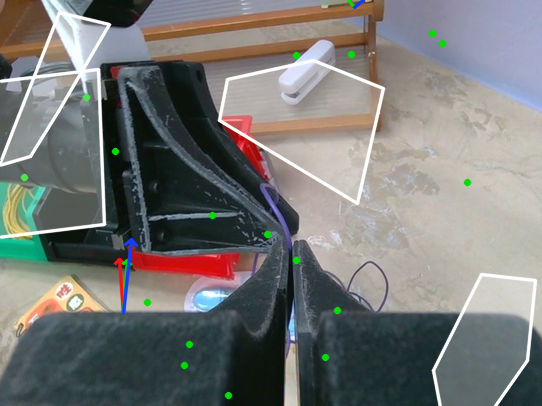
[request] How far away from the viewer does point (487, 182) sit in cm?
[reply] 42.5
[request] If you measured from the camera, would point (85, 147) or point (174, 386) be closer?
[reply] point (174, 386)
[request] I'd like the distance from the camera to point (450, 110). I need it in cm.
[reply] 48.9
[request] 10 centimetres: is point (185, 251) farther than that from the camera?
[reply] Yes
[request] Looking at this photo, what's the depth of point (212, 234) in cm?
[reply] 20.8
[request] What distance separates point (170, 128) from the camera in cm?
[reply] 18.2
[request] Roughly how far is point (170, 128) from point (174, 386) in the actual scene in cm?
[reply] 16.5
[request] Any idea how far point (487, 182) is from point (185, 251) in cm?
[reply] 38.0
